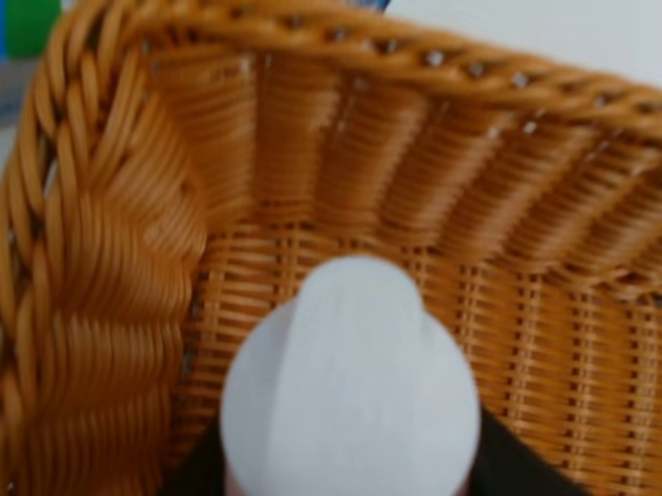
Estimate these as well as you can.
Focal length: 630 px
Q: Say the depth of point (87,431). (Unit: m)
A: Around 0.148 m
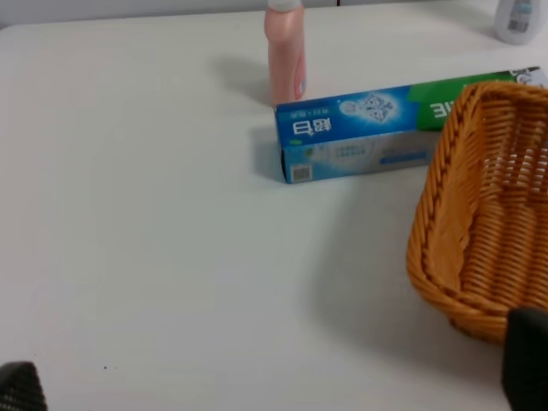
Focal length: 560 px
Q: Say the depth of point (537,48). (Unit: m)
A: Around 0.590 m
